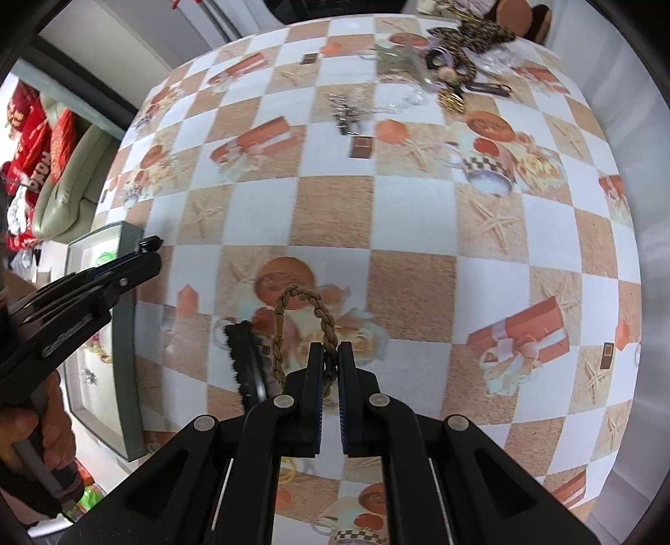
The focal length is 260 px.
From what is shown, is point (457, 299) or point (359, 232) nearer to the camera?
point (457, 299)

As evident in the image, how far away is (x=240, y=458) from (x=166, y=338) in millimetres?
231

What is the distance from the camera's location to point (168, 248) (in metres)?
0.239

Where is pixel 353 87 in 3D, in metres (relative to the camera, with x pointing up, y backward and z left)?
(0.212, -0.215, -0.026)

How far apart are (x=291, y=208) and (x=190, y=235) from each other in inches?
4.46

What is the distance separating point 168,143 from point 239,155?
0.154 meters

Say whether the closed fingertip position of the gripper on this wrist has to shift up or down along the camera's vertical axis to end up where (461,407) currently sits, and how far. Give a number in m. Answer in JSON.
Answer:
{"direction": "down", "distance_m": 0.055}

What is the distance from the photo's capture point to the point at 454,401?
16.3 cm

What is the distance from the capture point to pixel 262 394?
7.47 inches

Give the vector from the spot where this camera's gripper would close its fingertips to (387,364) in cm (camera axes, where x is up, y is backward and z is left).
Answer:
(-2.0, -4.9, -4.1)

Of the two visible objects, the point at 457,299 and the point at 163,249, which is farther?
the point at 163,249

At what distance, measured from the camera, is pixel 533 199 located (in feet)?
0.539

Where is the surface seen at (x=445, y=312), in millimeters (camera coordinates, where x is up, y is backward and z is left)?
(-19, -174, -85)

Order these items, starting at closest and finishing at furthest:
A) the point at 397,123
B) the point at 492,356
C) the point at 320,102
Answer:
the point at 492,356 < the point at 397,123 < the point at 320,102

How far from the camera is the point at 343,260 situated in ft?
0.640

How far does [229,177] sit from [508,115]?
0.300 meters

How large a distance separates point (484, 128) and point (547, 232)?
0.373 ft

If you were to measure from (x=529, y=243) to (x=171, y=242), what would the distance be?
1.124 ft

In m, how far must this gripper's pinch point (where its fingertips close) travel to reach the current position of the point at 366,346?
0.061

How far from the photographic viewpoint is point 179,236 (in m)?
0.237

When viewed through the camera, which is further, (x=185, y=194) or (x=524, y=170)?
(x=185, y=194)

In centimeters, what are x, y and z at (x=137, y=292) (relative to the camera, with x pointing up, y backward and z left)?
(-0.8, -24.5, 22.5)

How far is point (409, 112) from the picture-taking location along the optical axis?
0.198 meters

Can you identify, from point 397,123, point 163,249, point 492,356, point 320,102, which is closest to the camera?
point 492,356

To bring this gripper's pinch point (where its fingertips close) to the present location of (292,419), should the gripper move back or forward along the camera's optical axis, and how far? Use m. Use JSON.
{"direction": "back", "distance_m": 0.060}

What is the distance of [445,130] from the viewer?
0.189 m

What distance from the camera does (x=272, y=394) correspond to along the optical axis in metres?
0.194
